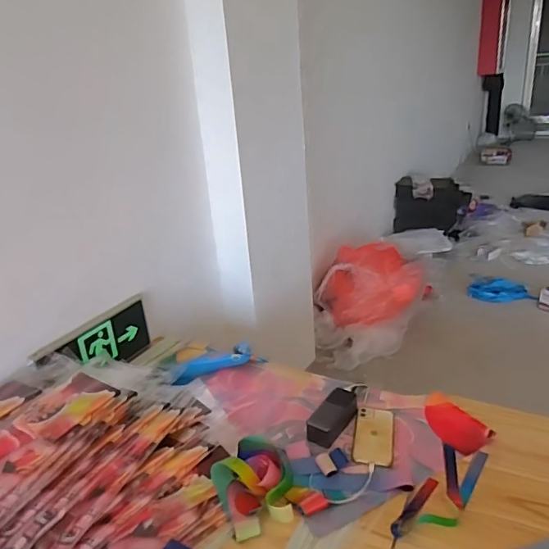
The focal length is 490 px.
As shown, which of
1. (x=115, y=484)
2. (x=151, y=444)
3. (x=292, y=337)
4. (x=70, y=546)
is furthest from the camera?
(x=292, y=337)

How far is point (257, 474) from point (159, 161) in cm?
82.8

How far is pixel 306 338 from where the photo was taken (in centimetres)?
203.2

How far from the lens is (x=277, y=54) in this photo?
4.957 feet

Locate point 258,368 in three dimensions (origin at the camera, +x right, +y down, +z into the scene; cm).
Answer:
(-3.9, 23.2, 120.0)

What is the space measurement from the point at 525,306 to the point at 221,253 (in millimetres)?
1782

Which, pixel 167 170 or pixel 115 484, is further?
pixel 167 170

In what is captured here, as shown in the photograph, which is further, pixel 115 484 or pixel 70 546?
pixel 115 484

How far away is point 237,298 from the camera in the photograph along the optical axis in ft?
5.21

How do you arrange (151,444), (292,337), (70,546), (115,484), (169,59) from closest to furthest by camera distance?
(70,546)
(115,484)
(151,444)
(169,59)
(292,337)

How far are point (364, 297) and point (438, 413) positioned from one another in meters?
1.14

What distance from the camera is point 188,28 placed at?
1.27 metres

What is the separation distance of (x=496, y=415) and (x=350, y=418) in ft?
1.50

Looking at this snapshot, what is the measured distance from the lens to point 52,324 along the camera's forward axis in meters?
1.14

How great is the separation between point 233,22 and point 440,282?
2001 millimetres

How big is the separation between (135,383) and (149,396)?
0.04m

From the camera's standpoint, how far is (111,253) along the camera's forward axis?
1.24 metres

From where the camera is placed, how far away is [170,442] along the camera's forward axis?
36.74 inches

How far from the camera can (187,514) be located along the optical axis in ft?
2.70

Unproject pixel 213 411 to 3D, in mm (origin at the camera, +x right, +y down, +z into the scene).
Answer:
(-128, 287, 1017)

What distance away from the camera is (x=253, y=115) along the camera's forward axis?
1.48m

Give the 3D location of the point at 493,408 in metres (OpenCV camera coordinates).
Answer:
(0.578, 0.353, 1.281)

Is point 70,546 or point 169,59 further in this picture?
point 169,59
